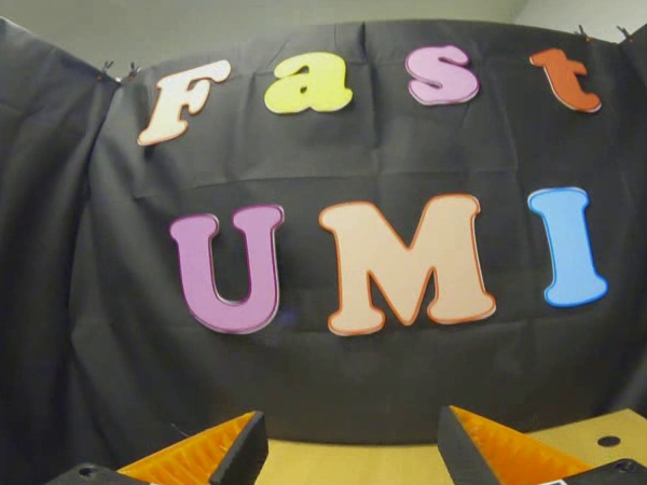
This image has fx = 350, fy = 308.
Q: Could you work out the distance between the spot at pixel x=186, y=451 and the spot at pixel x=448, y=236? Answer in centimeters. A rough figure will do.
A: 65 centimeters
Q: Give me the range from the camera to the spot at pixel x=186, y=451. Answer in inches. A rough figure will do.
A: 4 inches
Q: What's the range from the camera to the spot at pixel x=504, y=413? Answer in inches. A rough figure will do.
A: 24 inches
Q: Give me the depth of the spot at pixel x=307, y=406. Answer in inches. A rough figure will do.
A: 27 inches
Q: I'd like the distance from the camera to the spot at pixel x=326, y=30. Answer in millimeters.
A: 823 millimeters
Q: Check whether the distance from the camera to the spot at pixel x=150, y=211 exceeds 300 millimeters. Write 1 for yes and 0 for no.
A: 1
